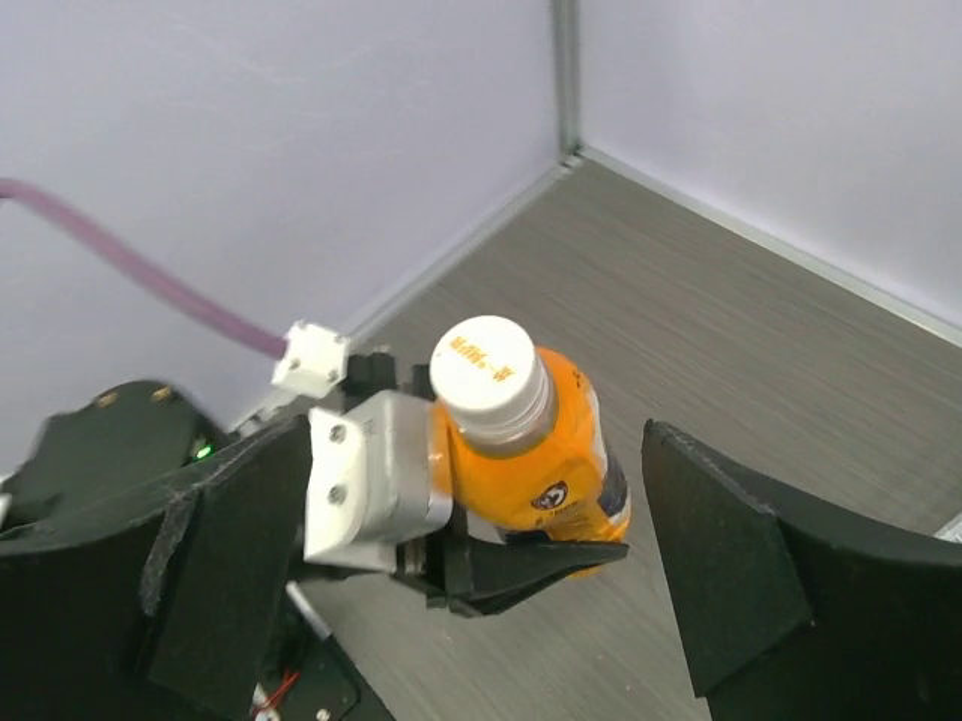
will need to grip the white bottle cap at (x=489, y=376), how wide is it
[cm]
2.7

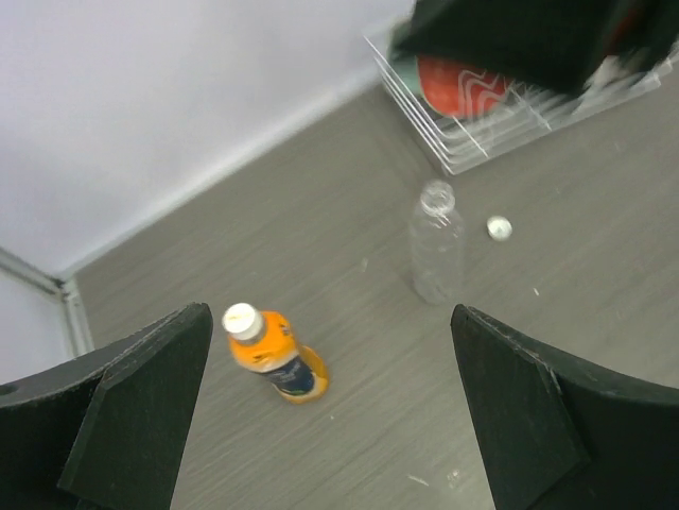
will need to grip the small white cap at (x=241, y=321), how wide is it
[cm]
3.5

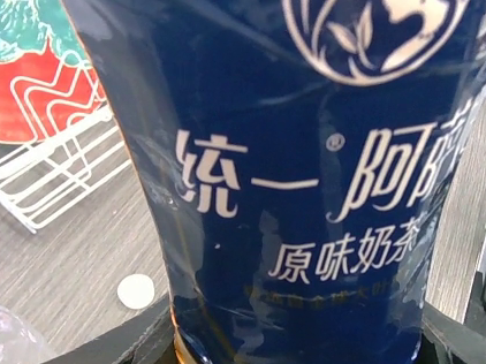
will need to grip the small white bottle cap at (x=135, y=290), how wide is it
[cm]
3.2

